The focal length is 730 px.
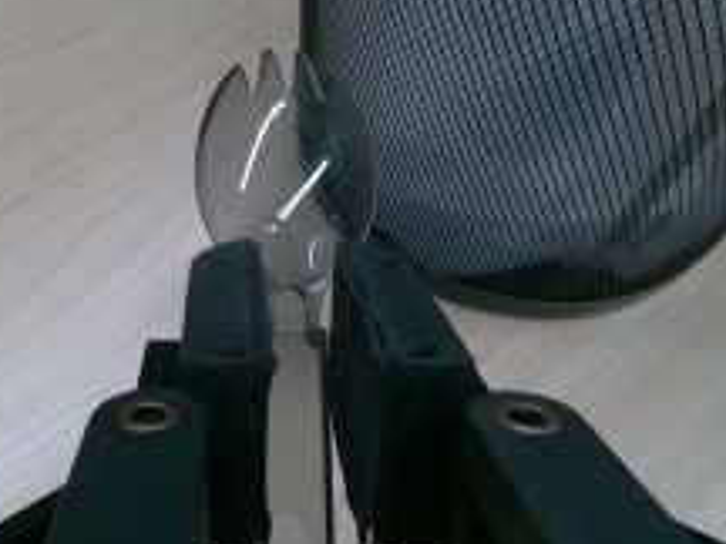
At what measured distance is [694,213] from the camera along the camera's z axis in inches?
9.97

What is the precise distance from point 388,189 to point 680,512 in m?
0.147

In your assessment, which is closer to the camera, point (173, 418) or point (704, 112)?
point (173, 418)

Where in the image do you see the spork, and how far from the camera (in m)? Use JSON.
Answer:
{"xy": [284, 169], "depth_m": 0.119}

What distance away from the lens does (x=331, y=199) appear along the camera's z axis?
12.1cm

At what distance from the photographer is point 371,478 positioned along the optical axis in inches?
3.29

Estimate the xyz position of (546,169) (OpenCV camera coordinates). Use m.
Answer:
(0.054, -0.031, 0.233)

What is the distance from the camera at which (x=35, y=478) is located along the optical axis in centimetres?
23.6

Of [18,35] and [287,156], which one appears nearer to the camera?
[287,156]

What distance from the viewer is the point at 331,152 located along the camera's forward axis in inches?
4.82

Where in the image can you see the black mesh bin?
(630, 52)

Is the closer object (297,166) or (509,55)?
(297,166)

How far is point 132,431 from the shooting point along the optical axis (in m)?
0.066

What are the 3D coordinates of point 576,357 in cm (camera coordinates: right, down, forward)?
(7.9, 3.3, 29.6)

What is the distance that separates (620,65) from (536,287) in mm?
110

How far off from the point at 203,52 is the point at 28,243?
5.54 inches

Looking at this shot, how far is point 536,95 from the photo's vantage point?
21.0cm

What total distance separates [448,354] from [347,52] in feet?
0.570

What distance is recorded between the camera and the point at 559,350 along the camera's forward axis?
0.970ft
